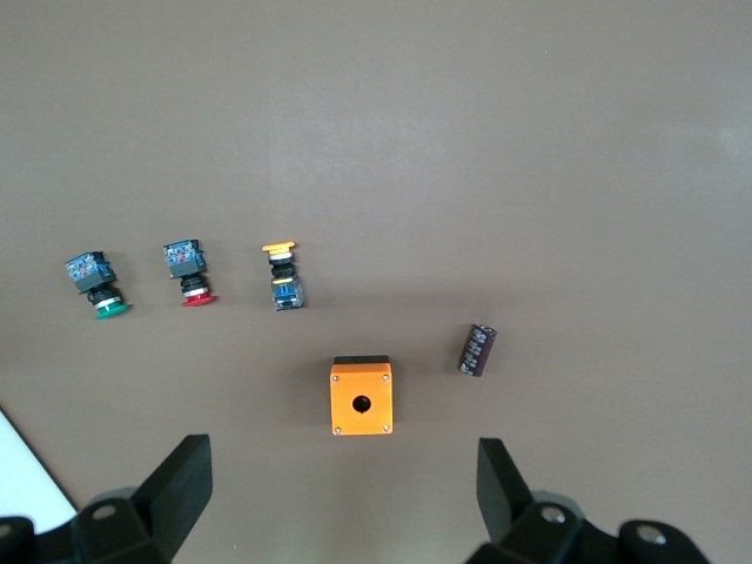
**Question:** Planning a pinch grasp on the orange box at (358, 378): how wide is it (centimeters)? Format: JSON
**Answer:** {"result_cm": 7.2}

